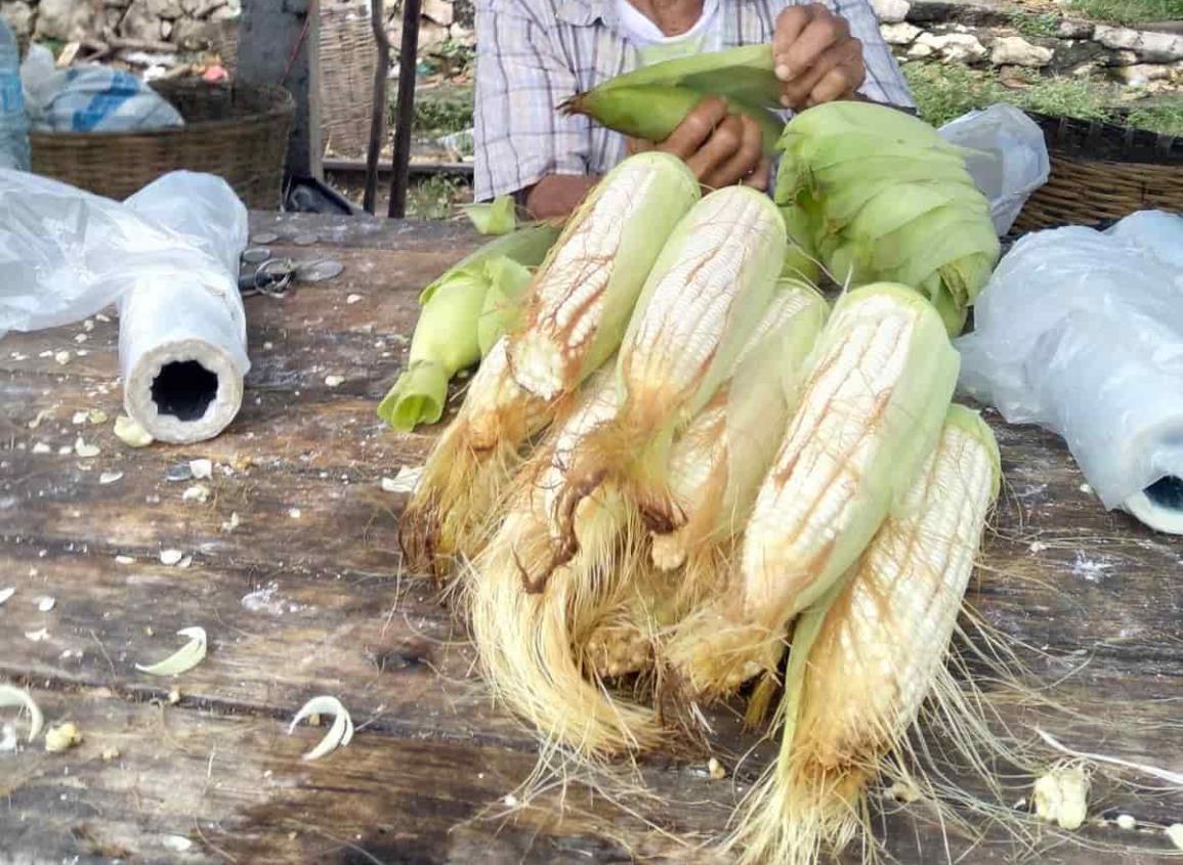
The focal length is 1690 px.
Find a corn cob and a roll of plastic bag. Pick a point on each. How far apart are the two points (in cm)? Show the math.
Corn cob: pixel (830, 476), depth ≈ 80.2 cm
Roll of plastic bag: pixel (185, 315), depth ≈ 97.9 cm
Offset in the image plane ≈ 35.8 cm
Depth offset = 97.9 − 80.2 = 17.7 cm
Distance = √(offset in the image plane² + depth offset²) = √(35.8² + 17.7²) = 39.9 cm
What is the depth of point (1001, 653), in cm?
83.9
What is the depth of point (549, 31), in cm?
133.1
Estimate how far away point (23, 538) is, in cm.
89.7
